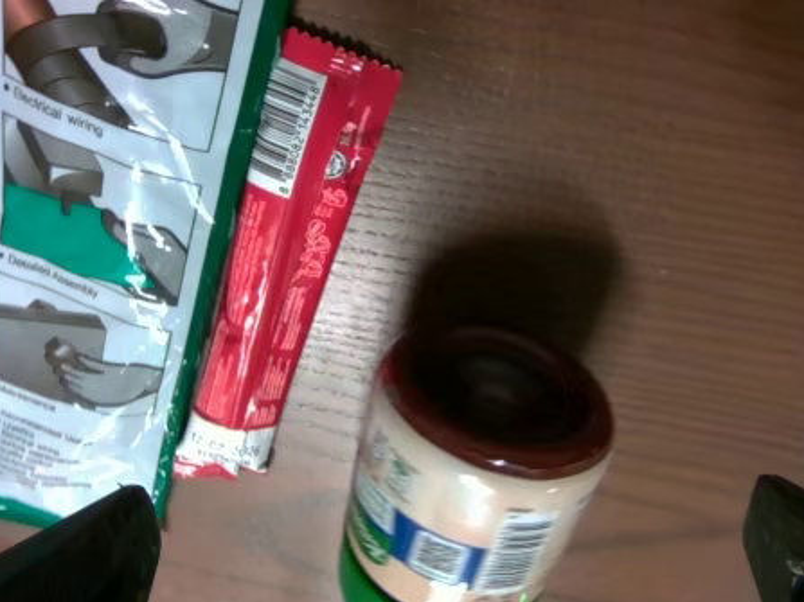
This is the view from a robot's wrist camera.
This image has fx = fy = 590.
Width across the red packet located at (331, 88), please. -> 2.8cm
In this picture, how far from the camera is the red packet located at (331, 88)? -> 14.8cm
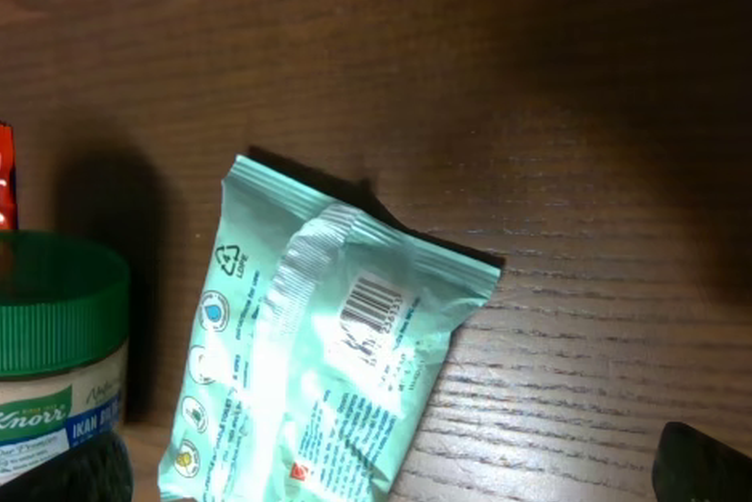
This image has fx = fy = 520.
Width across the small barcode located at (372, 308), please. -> 1.4cm
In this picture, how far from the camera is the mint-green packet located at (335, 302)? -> 14.3cm
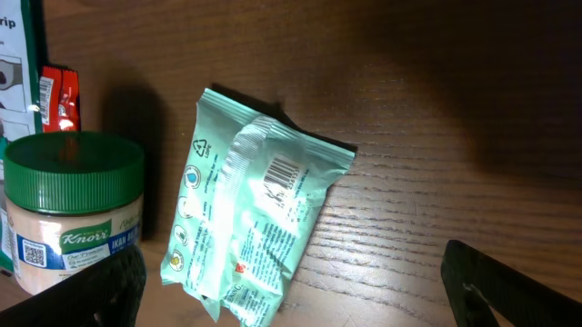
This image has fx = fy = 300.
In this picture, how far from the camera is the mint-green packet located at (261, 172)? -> 14.3cm
